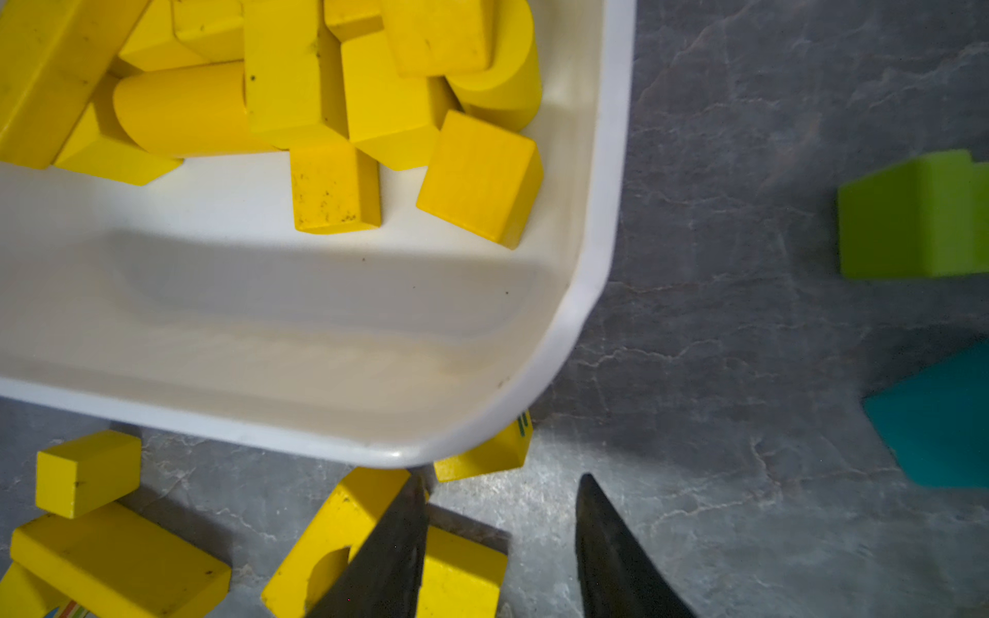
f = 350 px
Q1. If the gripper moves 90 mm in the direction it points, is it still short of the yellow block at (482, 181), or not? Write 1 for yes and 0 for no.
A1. 0

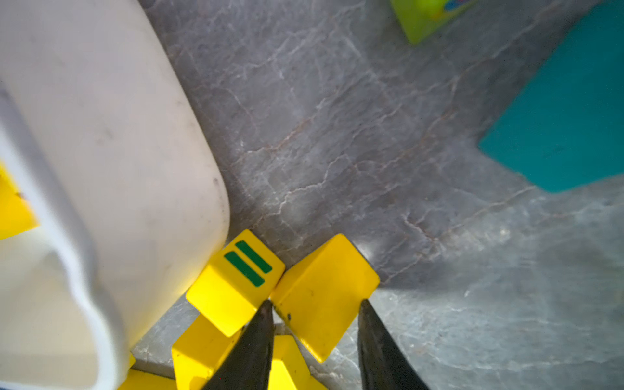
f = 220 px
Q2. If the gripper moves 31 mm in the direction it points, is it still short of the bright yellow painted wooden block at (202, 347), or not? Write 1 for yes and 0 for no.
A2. 0

